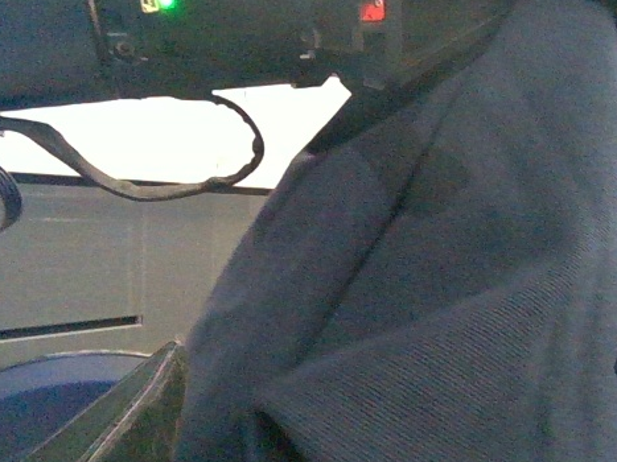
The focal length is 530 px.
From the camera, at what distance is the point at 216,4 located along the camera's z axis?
0.14 metres

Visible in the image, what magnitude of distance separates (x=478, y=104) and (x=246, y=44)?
7.4 centimetres

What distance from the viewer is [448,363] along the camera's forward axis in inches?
4.65

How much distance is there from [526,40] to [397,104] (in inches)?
1.84

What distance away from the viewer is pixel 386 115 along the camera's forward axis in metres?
0.17

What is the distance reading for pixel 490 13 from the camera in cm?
16.8

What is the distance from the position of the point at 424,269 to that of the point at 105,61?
105mm

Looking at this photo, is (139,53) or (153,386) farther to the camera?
(139,53)

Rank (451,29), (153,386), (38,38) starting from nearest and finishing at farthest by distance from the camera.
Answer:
1. (153,386)
2. (38,38)
3. (451,29)

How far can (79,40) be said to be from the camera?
0.14 meters

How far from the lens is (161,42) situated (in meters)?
0.14

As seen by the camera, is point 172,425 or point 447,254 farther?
point 447,254

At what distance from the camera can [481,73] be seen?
16.8 centimetres

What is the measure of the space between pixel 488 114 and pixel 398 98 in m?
0.03

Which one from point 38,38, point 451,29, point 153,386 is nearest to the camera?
point 153,386

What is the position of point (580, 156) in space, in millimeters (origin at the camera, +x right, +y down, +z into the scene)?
(78, -22, 146)

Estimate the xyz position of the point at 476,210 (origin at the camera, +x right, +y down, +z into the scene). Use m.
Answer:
(0.049, -0.006, 0.149)

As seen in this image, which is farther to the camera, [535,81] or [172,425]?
[535,81]

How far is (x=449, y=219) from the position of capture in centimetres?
15.2

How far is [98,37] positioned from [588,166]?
139 millimetres

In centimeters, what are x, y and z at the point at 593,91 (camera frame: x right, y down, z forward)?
(8.6, -4.2, 15.3)

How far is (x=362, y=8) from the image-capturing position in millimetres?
137
